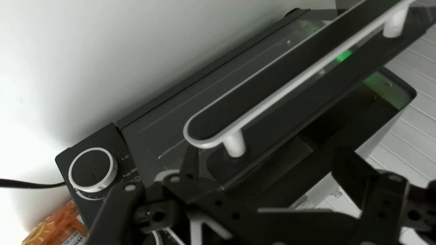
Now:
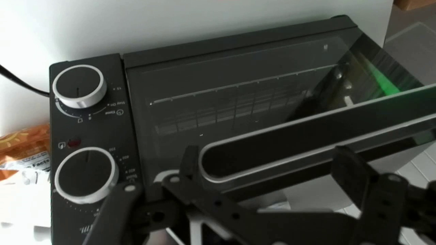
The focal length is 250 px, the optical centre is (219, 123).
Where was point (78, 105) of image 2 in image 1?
[99, 189]
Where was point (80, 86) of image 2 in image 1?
[94, 171]
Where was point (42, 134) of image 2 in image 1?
[67, 217]
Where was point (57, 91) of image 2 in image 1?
[76, 183]
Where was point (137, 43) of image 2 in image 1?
[123, 105]
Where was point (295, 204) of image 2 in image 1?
[315, 194]
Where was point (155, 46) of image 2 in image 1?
[140, 100]
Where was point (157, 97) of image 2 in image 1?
[163, 151]
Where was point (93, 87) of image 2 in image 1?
[107, 168]
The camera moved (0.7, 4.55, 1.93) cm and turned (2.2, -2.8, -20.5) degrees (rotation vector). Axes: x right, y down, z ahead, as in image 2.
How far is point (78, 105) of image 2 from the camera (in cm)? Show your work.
In image 1: (99, 189)
Lens distortion: small
Corrected for the turn = (99, 189) rotated by (-2.2, 2.8, 20.5) degrees = (96, 154)
Parallax in y = 154 - 105 = 49 px
Pixels from centre = 154 - 123 = 31 px
Depth = (focal length * move down - pixels from centre * move ahead) / parallax = (250 * 4.55 - 31 * 1.93) / 49 = (1137.5 - 59.83) / 49 = 1077.67 / 49 = 22.0 cm
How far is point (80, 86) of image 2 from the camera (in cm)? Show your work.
In image 1: (94, 171)
Lens distortion: small
Corrected for the turn = (94, 171) rotated by (-2.2, 2.8, 20.5) degrees = (98, 136)
Parallax in y = 136 - 86 = 50 px
Pixels from centre = 136 - 123 = 13 px
Depth = (focal length * move down - pixels from centre * move ahead) / parallax = (250 * 4.55 - 13 * 1.93) / 50 = (1137.5 - 25.09) / 50 = 1112.41 / 50 = 22.2 cm
